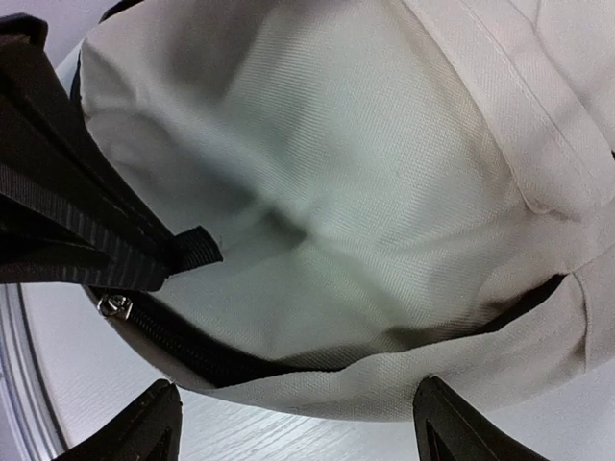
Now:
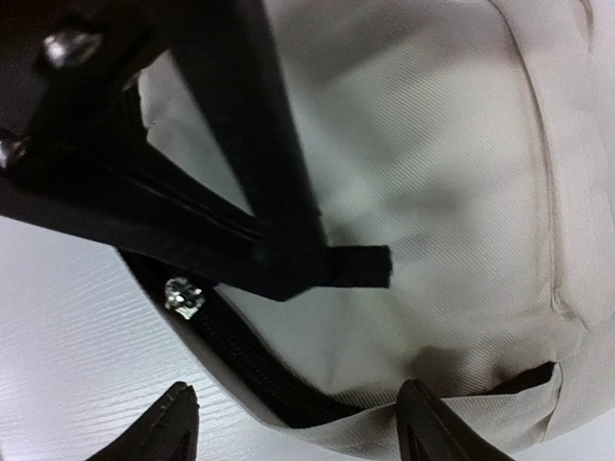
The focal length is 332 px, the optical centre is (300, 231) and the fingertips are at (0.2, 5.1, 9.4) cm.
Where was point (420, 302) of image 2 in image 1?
[353, 244]
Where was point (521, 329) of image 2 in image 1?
[496, 245]
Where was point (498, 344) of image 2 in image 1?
[471, 270]
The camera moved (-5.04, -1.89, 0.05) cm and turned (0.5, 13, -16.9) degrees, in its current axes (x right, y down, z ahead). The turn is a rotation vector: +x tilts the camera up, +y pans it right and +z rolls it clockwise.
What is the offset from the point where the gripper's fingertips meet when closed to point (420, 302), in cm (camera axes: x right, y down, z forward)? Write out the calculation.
Match in image 1: (353, 244)
Lens distortion: small
With the camera's turn undone = (353, 244) rotated by (-0.5, -13, 16.9) degrees = (272, 250)
Parallax in x = 272 - 420 = -148 px
Pixels from centre = 272 - 300 = -28 px
Depth = (focal length × move right - pixels from centre × move ahead) / parallax = (332 × (-5.04) - (-28) × 0.05) / (-148) = (-1673.28 - (-1.4)) / (-148) = -1671.88 / (-148) = 11.3 cm
Right of the camera ≈ 4.3 cm
Down from the camera ≈ 2.6 cm
From the fingertips = (right, down, depth) - fingertips = (4.3, 2.6, 11.3) - (0.2, 5.1, 9.4) = (4.1, -2.5, 1.9) cm
Between the fingers? no
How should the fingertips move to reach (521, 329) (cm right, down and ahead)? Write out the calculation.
Match in image 1: (496, 245)
Lens distortion: too large to triangulate
Depth by eye ≈ 11.2 cm
Right of the camera ≈ 9.1 cm
Down from the camera ≈ 4.1 cm
From the fingertips = (right, down, depth) - fingertips = (9.1, 4.1, 11.2) - (0.2, 5.1, 9.4) = (8.9, -1.0, 1.8) cm
Between the fingers? no
